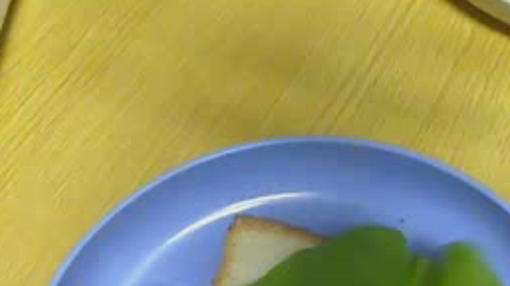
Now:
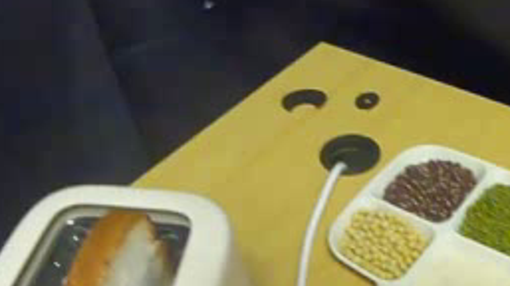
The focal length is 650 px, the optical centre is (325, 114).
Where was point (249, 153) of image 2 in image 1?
out of view
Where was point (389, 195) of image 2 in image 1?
out of view
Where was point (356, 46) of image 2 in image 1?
out of view
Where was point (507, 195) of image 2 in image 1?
out of view
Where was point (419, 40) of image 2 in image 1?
out of view
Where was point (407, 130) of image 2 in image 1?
out of view
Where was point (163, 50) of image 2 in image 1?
out of view
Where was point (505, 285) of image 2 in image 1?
out of view
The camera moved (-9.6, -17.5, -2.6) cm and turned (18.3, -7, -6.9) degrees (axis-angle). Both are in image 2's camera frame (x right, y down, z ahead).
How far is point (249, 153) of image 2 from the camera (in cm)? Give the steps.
Match in image 1: out of view, so can't triangulate
Estimated depth ~ 60.9 cm
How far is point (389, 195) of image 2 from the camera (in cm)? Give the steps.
Match in image 1: out of view, so can't triangulate
Estimated depth ~ 53.0 cm
